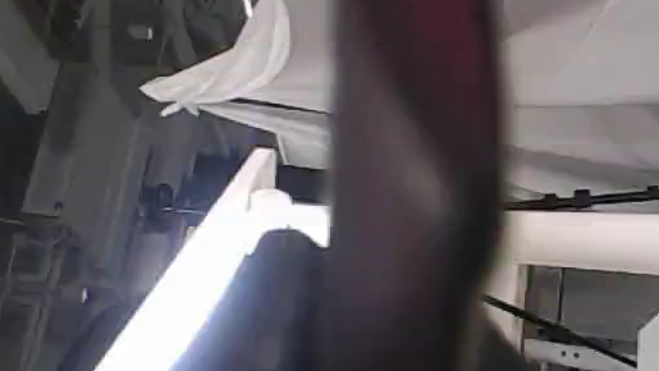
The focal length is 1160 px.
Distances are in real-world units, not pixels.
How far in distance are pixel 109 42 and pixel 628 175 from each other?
397.8 centimetres

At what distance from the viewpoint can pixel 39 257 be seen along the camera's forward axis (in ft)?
19.414

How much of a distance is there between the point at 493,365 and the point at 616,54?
2440 mm

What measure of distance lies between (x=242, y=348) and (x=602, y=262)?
1.688 feet

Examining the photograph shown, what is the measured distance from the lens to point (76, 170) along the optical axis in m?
6.129

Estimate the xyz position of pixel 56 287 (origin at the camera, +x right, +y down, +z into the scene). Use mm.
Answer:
(-1353, 495, 5883)

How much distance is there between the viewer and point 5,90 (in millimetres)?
5782

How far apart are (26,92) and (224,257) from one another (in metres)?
5.396

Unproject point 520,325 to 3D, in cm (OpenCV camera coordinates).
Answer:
(40.8, 29.5, 253.1)

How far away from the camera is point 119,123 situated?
6.197 meters

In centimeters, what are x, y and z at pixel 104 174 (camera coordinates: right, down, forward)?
(-118.1, -6.1, 611.3)

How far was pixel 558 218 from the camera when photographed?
583 mm

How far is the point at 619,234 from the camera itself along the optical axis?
0.583 metres

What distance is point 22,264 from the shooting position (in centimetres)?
590.3

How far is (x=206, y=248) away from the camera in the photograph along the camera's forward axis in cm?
52.4

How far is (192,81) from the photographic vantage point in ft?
9.220
